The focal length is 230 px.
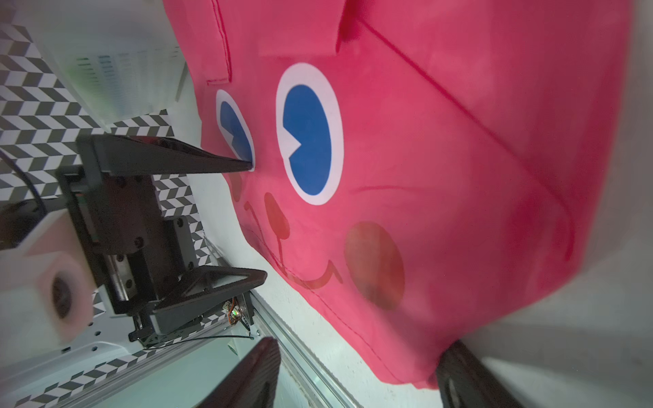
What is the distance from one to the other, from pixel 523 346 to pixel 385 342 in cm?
5.7

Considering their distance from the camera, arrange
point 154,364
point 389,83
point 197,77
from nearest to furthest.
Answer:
point 389,83 → point 197,77 → point 154,364

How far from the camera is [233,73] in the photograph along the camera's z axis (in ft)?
0.46

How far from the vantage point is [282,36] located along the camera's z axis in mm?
94

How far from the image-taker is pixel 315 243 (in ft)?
0.44

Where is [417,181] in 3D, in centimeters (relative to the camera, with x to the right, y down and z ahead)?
(2.7, -0.8, 7.2)

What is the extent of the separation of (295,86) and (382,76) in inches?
1.80

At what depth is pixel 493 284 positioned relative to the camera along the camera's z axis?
0.07 meters

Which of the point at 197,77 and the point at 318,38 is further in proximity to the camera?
the point at 197,77

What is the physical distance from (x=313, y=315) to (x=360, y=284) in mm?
98

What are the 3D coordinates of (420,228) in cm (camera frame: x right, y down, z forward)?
(3.0, 0.7, 7.7)

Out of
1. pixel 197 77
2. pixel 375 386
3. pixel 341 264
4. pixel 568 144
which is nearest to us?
pixel 568 144

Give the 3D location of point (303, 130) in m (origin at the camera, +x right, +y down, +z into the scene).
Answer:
(-0.012, -0.034, 0.107)

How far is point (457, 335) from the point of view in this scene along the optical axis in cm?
8.2

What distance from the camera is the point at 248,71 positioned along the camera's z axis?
0.407 ft

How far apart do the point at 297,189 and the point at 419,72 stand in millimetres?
83

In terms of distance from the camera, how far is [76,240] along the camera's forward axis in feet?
0.47

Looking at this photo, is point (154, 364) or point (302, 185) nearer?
point (302, 185)

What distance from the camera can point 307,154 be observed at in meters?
0.11

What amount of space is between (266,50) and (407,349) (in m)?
0.14

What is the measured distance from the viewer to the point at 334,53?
7.6cm

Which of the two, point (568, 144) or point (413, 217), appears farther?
point (413, 217)

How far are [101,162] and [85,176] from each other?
0.064ft
